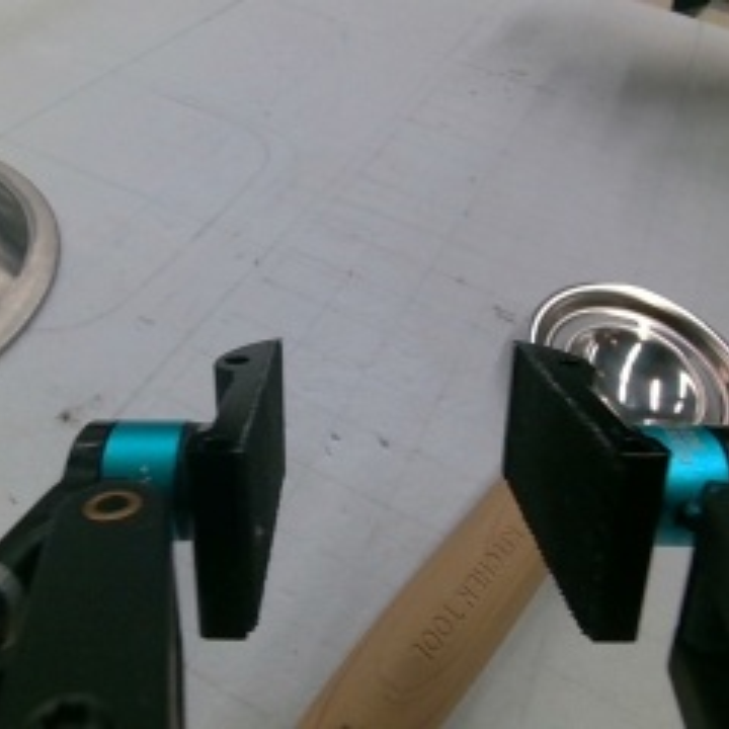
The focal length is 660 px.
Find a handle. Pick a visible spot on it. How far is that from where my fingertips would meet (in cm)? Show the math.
Where the fingertips would meet: at (390, 408), depth ≈ 11.4 cm
Handle: at (420, 654), depth ≈ 13.7 cm
Forward = object depth - fingertip depth = 13.7 - 11.4 = 2.3 cm
Right of the fingertips ≈ 0.8 cm
Down from the fingertips ≈ 5.3 cm
Total distance = sqrt(forward^2 + right^2 + down^2) = sqrt(2.3^2 + 0.8^2 + 5.3^2) = 5.8 cm
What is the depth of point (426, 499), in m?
0.180
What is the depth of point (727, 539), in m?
0.063
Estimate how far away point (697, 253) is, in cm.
27.5
